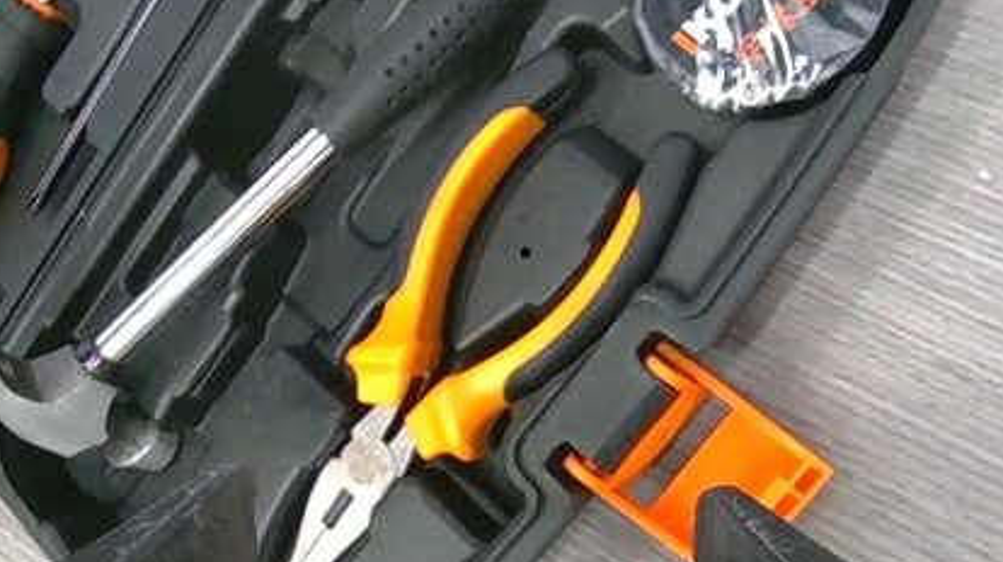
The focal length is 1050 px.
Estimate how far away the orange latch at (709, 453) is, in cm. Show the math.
True size ≈ 3.6 cm
Endpoints: (649, 531), (749, 403)
Size in pixels = √((749 - 649)² + (531 - 403)²) = 162 px
Depth = focal length · true size / size in pixels = 1050 · 3.6 / 162 = 23.3 cm
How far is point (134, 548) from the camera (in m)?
0.111
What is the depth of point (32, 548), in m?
0.323
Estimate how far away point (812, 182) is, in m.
0.212
